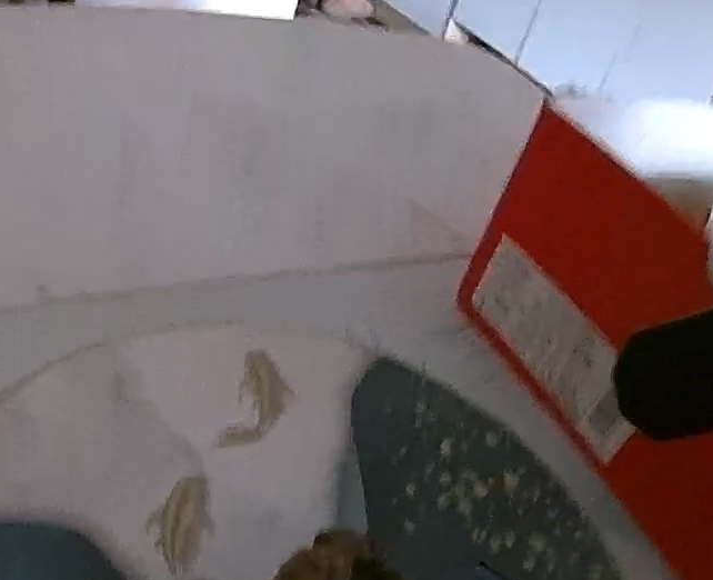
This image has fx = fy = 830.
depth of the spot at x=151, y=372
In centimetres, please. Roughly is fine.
30
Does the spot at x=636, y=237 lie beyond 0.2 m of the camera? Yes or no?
yes
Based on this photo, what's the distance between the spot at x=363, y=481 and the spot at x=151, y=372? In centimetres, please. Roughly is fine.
9
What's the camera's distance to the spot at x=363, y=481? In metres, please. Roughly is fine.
0.29
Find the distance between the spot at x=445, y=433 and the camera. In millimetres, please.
324
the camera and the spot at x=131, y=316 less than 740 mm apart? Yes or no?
yes
